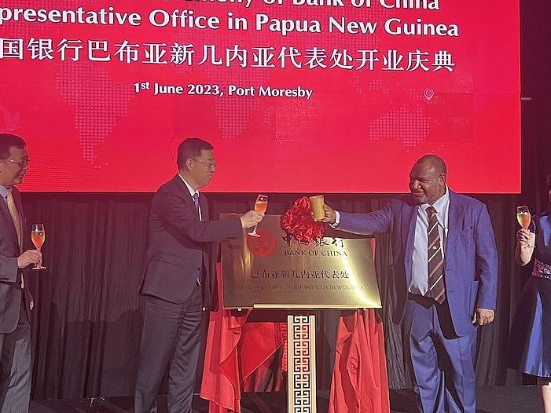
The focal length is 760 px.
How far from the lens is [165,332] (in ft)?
12.9

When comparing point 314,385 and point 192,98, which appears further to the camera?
point 192,98

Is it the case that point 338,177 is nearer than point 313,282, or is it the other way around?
point 313,282

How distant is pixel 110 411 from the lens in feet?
16.1

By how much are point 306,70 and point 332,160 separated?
62 centimetres

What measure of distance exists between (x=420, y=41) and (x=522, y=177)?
1354 millimetres

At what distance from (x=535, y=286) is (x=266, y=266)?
1412mm

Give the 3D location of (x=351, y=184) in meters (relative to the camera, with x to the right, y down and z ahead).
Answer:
(0.50, -0.14, 5.03)

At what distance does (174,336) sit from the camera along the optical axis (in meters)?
3.94

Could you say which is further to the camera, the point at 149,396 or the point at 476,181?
the point at 476,181

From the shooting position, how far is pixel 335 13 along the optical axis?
5.09m

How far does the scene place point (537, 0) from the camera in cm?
567

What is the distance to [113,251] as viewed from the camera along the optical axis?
17.2 feet

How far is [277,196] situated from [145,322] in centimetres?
166

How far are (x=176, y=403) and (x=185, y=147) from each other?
1.33 m

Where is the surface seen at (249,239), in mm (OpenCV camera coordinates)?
(-134, 169, 3967)

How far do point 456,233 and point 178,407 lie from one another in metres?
1.71

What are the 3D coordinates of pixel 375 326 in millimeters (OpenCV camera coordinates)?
(536, 643, 4114)

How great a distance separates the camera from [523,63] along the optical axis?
222 inches

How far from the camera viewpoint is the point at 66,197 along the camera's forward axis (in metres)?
5.18

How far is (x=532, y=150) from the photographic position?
5.69 meters
